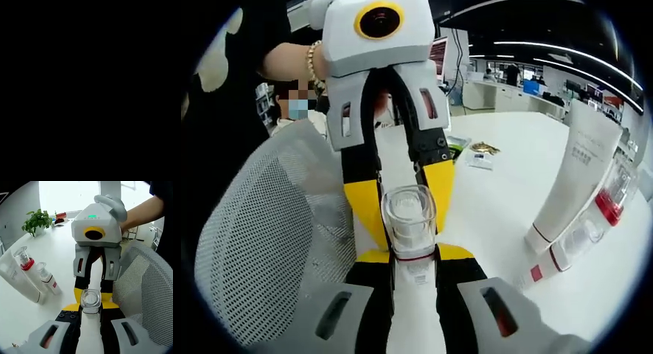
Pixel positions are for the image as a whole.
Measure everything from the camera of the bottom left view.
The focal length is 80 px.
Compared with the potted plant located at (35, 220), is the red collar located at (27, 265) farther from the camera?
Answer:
No
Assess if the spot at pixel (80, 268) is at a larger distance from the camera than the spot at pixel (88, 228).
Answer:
Yes
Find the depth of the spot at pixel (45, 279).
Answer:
0.162 m.
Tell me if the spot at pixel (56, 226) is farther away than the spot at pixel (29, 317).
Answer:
Yes
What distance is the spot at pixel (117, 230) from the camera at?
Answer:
0.084 m from the camera.
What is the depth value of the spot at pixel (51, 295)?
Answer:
The depth is 0.228 m.
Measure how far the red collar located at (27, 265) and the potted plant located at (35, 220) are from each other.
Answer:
Close to 0.776 m.
